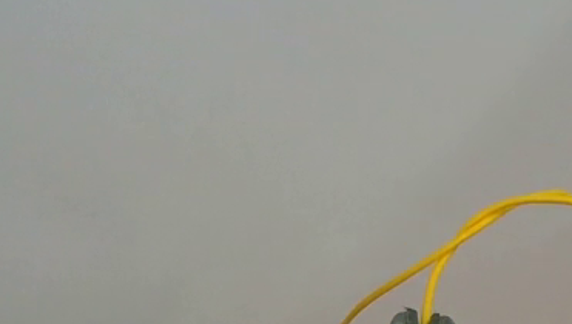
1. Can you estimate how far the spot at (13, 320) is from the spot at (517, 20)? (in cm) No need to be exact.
Approximately 20 cm
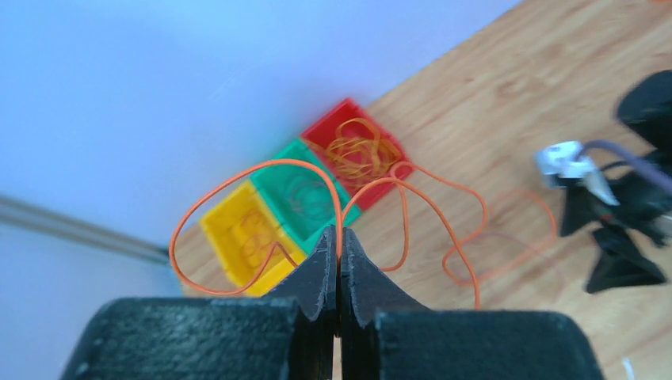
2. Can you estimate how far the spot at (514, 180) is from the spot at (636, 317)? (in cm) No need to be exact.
Approximately 25 cm
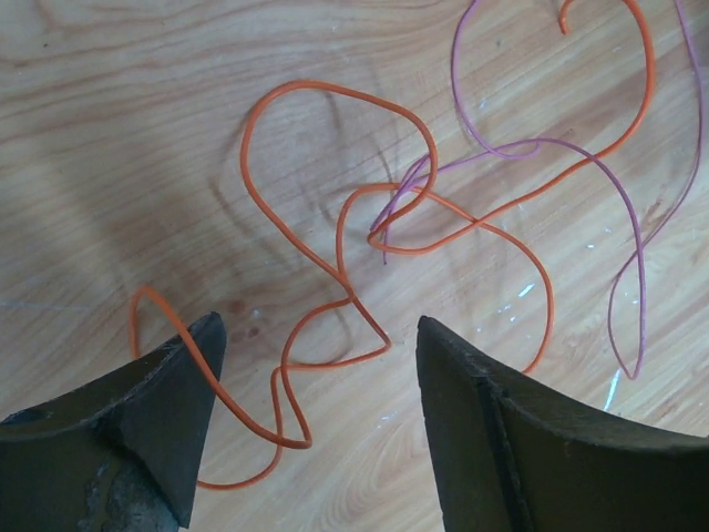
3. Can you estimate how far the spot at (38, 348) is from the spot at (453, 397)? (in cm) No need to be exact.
Approximately 11 cm
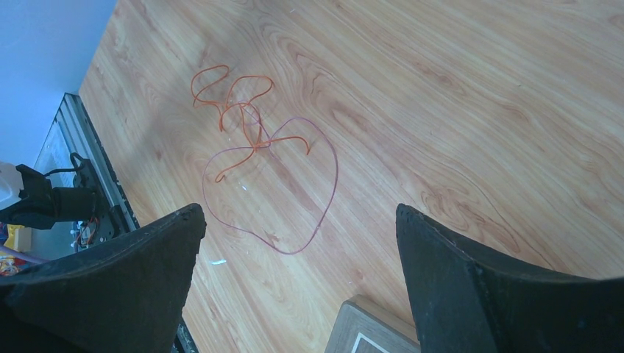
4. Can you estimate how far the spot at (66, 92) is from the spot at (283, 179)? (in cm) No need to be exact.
Approximately 68 cm
